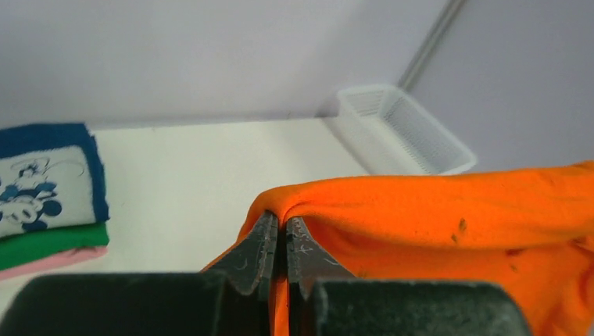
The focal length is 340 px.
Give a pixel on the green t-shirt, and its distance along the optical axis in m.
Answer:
(32, 248), 0.466 m

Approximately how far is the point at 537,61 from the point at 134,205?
0.915 metres

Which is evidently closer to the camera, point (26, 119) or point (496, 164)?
point (26, 119)

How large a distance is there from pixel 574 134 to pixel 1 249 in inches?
41.75

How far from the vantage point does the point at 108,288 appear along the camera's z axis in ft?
0.110

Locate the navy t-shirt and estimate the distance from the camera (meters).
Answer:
(23, 182), 0.488 meters

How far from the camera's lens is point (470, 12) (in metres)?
0.896

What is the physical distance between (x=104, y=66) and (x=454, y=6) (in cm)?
86.0

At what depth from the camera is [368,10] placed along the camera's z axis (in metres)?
0.813

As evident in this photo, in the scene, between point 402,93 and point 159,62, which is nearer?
point 159,62

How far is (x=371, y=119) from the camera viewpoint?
1092 mm

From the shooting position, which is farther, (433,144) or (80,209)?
(433,144)

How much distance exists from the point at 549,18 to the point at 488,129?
268mm

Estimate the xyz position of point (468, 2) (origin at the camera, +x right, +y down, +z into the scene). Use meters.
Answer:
(0.445, -0.429, 0.897)

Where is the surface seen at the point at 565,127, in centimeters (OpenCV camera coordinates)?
(58.5, -8.7, 75.6)

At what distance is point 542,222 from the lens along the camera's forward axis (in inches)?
8.39

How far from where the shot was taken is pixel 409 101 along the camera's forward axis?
104.2 cm

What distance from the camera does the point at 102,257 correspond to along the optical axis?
533 mm

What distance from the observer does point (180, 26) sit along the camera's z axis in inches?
25.33
